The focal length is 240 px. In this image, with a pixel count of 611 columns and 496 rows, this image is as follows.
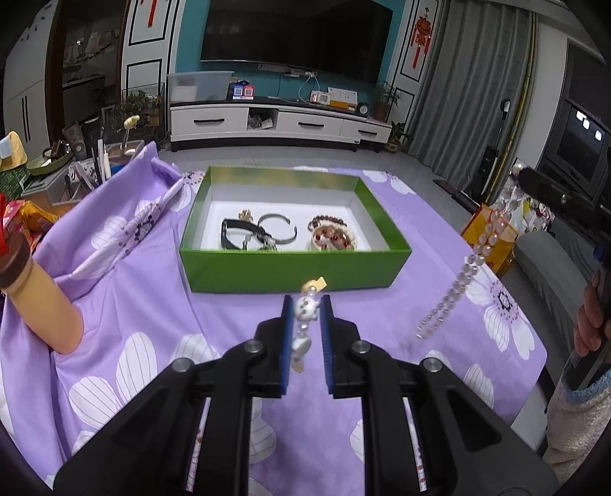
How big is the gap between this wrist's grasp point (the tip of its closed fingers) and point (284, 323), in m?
0.034

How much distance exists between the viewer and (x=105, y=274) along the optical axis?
8.89 inches

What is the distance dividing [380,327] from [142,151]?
48.5 centimetres

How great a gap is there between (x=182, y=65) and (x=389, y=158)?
2184mm

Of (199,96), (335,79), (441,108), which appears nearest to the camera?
(199,96)

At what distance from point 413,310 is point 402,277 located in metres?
0.063

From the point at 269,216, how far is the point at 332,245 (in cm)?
12.2

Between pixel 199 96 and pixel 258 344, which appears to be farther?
pixel 199 96

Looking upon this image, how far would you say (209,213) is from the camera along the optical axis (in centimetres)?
37.1

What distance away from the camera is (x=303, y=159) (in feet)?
5.715

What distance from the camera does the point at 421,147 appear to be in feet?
7.980

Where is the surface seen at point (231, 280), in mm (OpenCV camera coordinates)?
(-83, 43, 252)

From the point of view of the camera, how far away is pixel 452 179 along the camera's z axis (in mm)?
2134

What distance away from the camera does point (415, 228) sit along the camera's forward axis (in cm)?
46.2

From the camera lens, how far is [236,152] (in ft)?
5.382

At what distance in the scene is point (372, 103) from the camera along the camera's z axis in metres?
2.095

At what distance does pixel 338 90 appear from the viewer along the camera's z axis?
1894mm

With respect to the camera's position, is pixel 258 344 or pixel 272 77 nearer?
pixel 258 344

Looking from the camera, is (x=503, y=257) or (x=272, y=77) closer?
(x=503, y=257)

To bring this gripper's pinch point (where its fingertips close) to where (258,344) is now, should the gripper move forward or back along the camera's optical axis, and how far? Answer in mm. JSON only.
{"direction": "back", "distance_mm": 52}

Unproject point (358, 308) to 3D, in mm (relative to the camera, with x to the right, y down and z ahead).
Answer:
(67, 85, 288)

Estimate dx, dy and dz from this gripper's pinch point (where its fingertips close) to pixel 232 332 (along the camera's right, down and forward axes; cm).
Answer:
(-7.9, 6.3, 10.1)

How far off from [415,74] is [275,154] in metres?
1.936

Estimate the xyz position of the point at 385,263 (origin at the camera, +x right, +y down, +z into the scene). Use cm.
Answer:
(10.0, 2.7, 28.1)

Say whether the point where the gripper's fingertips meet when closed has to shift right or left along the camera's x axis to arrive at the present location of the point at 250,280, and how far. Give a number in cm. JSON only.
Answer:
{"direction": "left", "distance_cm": 6.1}

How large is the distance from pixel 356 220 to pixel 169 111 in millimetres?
1675

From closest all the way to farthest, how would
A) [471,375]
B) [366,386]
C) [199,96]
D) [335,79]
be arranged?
[366,386] → [471,375] → [199,96] → [335,79]
